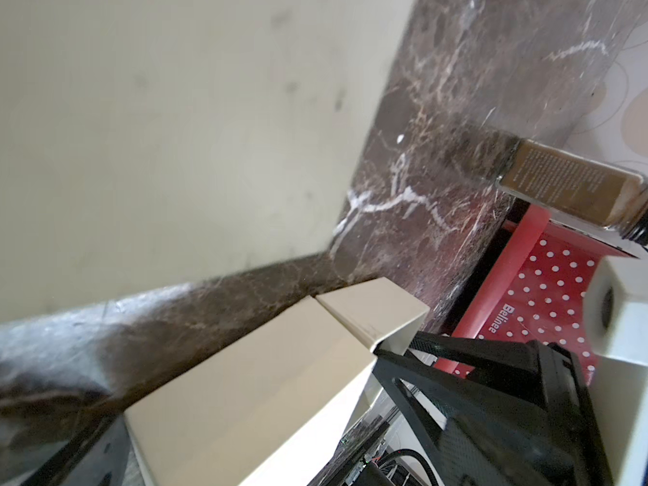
Input: Which is closer: point (419, 412), point (585, 197)? Answer in a sentence.
Output: Point (419, 412) is nearer.
Input: Let me know the depth of point (568, 109). Answer in a sentence.
Output: The camera is 41.0 cm from point (568, 109).
Input: Need depth of point (114, 409) from the camera. Tell me briefly.
Output: Approximately 8.7 cm.
Input: What's the camera depth reading for point (456, 191)? Tell me briefly.
Output: About 23.7 cm from the camera.
Input: Between point (434, 66) and point (114, 409), how far is it? Tell me briefly.
Output: 15.9 cm or so.
Input: Compare the depth of point (576, 70) and point (434, 66). Which is farther? Answer in a sentence.
Output: Point (576, 70) is the more distant one.
Input: Estimate the distance that separates point (456, 191) and point (568, 109). Tell me briefly.
Output: 27.5 cm or so.
Input: Please give distance of point (585, 197) from point (419, 412). Tell me briefly.
Output: approx 20.3 cm
